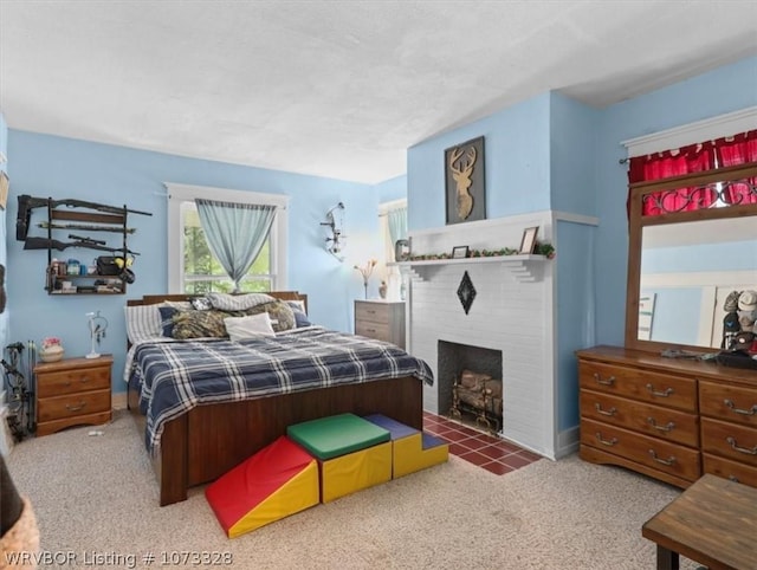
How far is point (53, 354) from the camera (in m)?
3.665
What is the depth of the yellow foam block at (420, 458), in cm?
274.6
